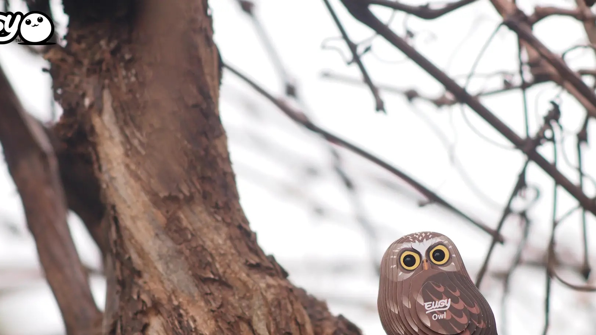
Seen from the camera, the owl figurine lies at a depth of 0.340m.
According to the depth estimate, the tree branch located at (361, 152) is 0.473m from the camera.
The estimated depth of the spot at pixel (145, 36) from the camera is 0.434m.
